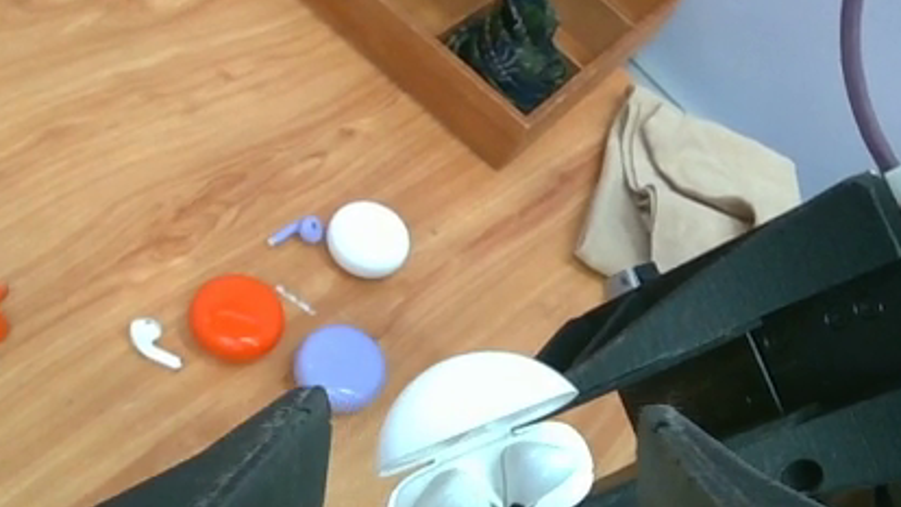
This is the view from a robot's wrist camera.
The distance from the camera to the white charging case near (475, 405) comes out to 17 centimetres.
The z-distance from the camera to the white earbud near (455, 503) is 18 centimetres.
